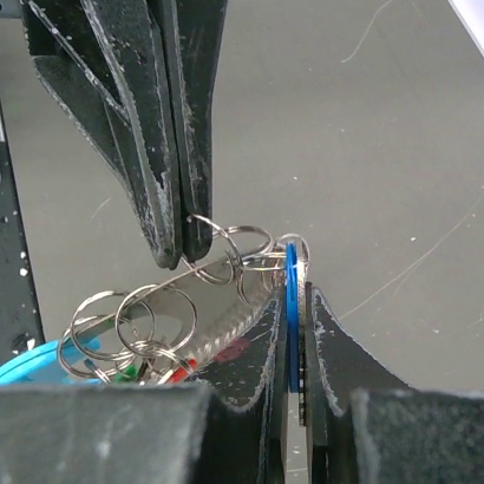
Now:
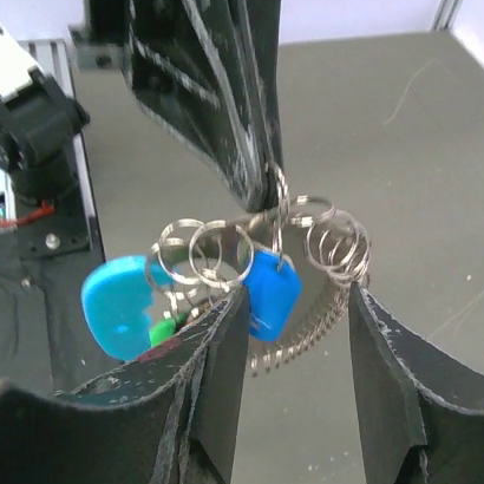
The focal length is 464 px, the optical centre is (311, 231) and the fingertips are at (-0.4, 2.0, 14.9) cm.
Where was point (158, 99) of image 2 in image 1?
[67, 68]
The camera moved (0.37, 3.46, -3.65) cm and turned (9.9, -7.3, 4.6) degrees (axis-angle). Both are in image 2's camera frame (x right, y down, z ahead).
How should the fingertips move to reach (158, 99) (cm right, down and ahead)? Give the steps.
Same point in image 1: (67, 68)
Lens distortion: small
With the camera's turn undone = (67, 68) rotated by (-9.9, 7.3, -4.6) degrees = (138, 176)
Parallax in y = 176 - 99 = 77 px
Pixels from centre = 176 - 231 = -55 px
Depth = (focal length × move down - pixels from centre × move ahead) / parallax = (464 × 3.46 - (-55) × (-3.65)) / 77 = (1605.44 - 200.75) / 77 = 1404.69 / 77 = 18.2 cm
Right of the camera = (x - centre x) × depth / focal length = (158 - 311) × 18.2 / 464 = -6.0 cm
Down from the camera = (y - centre y) × depth / focal length = (99 - 231) × 18.2 / 464 = -5.2 cm
From the fingertips = (right, down, depth) - fingertips = (-6.0, -5.2, 18.2) - (-0.4, 2.0, 14.9) = (-5.6, -7.2, 3.3) cm
If I closed now, would that point be between the fingertips? no
